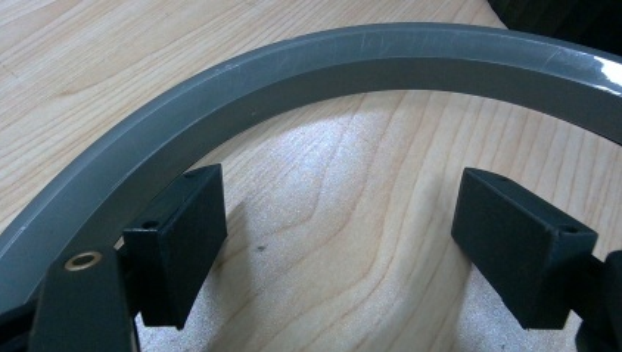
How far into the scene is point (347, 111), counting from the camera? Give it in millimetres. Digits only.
125
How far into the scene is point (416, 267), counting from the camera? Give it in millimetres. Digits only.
98
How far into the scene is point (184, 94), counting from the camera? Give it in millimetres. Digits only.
100
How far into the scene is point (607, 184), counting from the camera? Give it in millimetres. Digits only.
112
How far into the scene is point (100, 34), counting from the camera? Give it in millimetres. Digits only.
145
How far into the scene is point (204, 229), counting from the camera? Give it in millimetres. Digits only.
78
